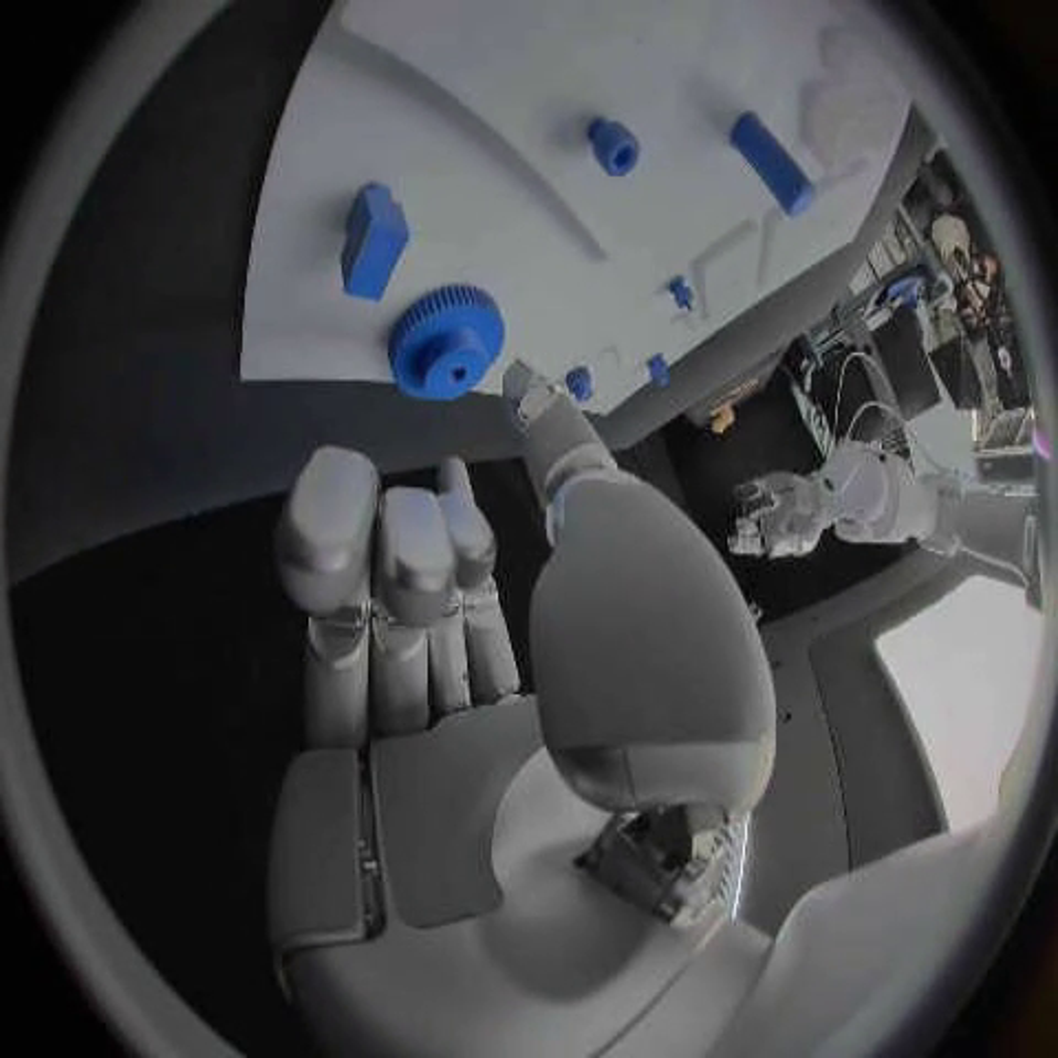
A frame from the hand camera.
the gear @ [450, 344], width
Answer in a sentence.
The true width of the gear @ [450, 344] is 57 mm.
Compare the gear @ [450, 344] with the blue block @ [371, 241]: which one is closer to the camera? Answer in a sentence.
Depth-wise, of the gear @ [450, 344] and the blue block @ [371, 241], the nearer is the blue block.
